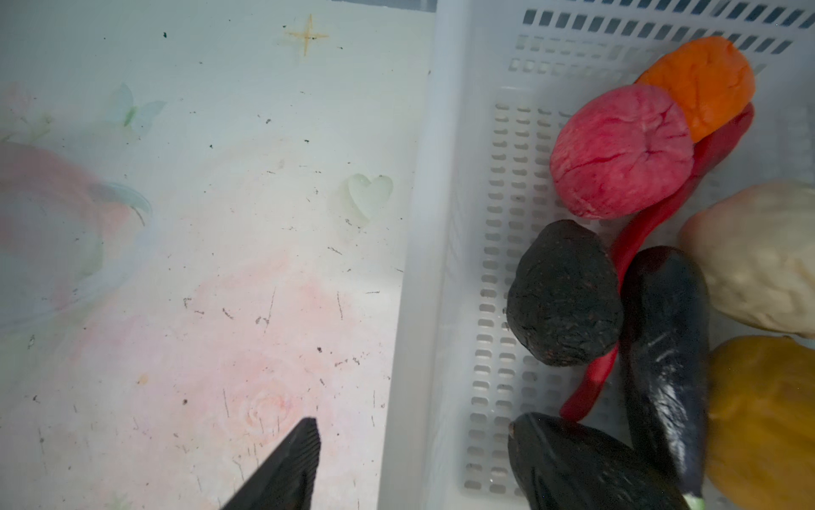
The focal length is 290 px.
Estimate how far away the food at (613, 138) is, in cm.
14.7
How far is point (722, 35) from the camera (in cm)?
15.7
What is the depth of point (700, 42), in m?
0.16
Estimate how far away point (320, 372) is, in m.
0.20
